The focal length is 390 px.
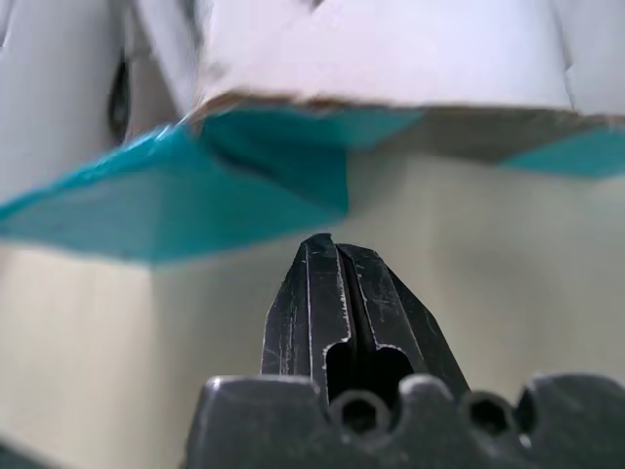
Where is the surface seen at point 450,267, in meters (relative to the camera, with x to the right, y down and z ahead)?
(0.038, 0.009, 0.105)

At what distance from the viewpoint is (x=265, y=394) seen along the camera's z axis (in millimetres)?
47

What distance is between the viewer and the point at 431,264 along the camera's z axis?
10.8 cm

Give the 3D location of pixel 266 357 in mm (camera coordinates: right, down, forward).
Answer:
(-7, 19, 61)

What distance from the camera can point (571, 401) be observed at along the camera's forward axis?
49 mm

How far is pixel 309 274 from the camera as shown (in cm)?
7.2

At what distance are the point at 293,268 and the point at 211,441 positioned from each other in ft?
0.127

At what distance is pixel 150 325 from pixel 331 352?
14.5cm

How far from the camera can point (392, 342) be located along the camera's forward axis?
0.060 m

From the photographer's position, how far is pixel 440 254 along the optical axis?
0.108 meters

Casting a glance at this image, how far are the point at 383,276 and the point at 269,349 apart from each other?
2.6cm

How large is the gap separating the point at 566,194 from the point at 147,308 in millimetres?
172

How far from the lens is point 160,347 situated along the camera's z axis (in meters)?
0.171

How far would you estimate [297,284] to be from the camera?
7.1 centimetres

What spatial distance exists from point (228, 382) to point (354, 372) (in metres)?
0.022

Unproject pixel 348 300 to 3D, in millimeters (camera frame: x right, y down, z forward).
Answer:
(6, 11, 66)

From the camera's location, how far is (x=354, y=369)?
6.2 cm

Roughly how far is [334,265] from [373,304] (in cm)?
1.2
